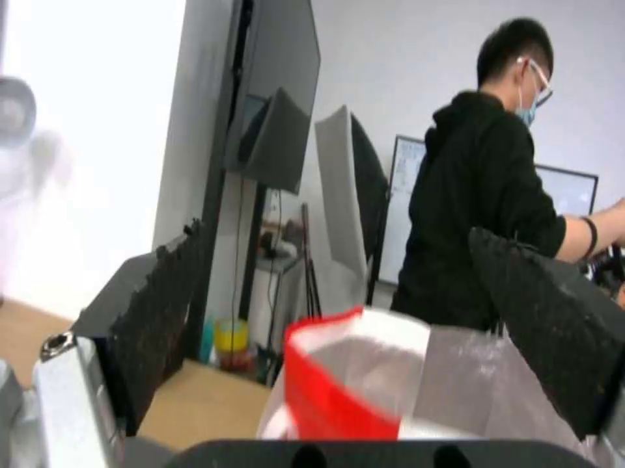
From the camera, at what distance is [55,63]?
0.847 meters

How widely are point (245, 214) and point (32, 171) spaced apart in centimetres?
64.3

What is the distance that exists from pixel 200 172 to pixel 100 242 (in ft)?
1.022

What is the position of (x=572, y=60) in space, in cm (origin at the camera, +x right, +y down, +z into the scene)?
(200.1, -101.0, 242.6)

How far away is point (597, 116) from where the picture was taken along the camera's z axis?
240.6cm

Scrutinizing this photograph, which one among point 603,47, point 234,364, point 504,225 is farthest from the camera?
point 603,47

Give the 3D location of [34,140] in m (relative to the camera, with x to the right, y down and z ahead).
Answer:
(-0.771, -0.194, 0.864)

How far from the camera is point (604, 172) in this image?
2414mm

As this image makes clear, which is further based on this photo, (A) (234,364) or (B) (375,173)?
(B) (375,173)

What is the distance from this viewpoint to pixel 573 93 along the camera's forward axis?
2.429 m

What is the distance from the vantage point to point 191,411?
2.238 ft

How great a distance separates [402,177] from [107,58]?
2176mm

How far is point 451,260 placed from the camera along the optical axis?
894 mm

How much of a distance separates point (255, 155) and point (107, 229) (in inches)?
16.88

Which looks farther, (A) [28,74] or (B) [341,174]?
(B) [341,174]

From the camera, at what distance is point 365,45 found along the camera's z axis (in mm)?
2712

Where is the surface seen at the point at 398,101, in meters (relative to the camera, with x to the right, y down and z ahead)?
(0.713, -0.845, 2.674)

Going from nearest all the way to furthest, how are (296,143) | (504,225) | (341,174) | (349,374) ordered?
(349,374), (504,225), (296,143), (341,174)

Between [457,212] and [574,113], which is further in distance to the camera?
[574,113]

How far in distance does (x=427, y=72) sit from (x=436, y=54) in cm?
12.7

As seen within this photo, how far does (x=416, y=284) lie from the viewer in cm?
95.6

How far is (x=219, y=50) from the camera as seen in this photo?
0.964 metres

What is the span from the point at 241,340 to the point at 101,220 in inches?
20.67
